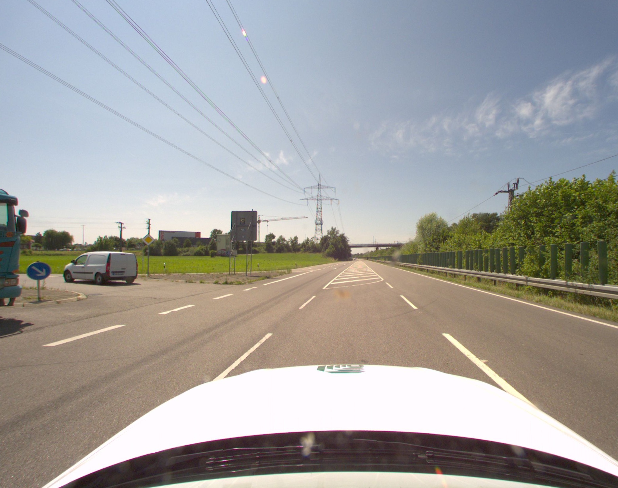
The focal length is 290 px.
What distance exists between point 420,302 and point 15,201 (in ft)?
37.5

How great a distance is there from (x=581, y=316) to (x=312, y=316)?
22.0 feet

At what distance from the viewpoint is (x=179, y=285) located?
17.0 m

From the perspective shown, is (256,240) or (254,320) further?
(256,240)

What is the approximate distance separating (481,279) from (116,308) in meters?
16.6

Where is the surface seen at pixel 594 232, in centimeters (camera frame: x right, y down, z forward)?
(1104, -45, 1014)

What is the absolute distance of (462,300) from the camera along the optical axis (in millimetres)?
9464

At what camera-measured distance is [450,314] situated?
7129mm

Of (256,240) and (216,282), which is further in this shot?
(256,240)

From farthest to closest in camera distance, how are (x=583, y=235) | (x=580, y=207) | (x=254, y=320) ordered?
(x=580, y=207) > (x=583, y=235) > (x=254, y=320)

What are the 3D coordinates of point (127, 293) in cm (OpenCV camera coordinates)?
(-773, 213, 1324)

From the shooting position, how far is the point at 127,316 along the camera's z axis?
8223 millimetres

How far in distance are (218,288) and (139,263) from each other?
517 centimetres

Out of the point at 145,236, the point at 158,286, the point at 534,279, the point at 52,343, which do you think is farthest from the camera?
the point at 145,236

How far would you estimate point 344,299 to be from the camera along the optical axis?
10.5 metres

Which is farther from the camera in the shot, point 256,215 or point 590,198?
point 256,215

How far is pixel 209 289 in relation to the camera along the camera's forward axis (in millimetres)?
15172

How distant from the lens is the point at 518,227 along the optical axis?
1477 centimetres

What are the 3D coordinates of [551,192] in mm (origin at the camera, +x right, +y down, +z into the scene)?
(11772, -2460, 12955)

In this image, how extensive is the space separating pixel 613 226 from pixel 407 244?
48.8 m

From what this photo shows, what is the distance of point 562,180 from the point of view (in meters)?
13.1

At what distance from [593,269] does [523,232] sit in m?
7.53

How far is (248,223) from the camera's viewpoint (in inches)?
995
